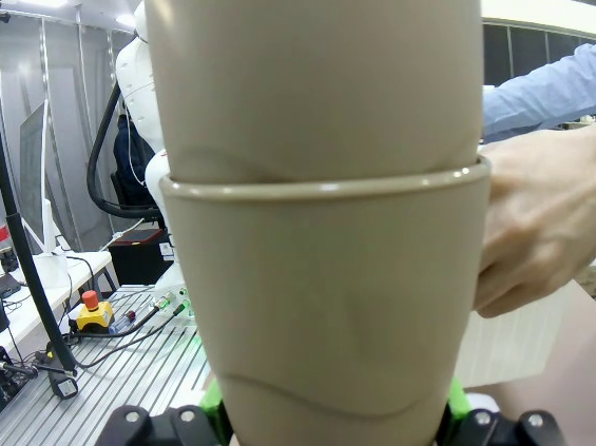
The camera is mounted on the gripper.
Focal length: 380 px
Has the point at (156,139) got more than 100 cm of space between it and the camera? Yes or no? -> no
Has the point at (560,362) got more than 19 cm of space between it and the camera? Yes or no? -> yes
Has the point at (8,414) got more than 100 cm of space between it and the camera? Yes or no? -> no
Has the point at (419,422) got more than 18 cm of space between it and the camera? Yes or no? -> no
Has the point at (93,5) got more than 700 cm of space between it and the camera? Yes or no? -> no
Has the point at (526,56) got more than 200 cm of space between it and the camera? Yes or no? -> yes
